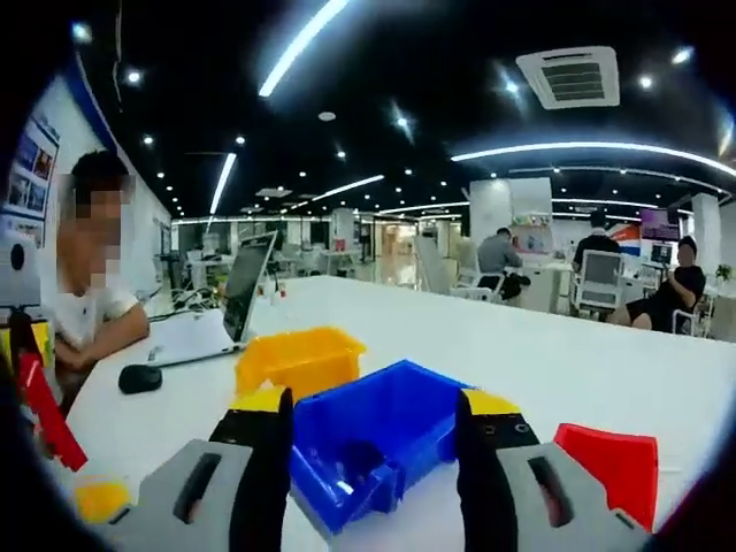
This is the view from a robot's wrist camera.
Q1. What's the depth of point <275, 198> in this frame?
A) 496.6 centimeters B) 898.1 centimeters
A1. A) 496.6 centimeters

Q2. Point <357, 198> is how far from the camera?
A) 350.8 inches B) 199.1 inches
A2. B) 199.1 inches

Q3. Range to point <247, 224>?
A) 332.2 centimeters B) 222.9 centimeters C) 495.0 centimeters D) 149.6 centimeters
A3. C) 495.0 centimeters

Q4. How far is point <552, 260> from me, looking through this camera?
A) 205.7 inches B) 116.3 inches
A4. B) 116.3 inches

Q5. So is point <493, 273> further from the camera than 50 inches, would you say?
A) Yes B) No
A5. A) Yes

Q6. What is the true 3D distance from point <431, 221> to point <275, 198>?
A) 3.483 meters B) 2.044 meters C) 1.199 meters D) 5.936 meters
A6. A) 3.483 meters

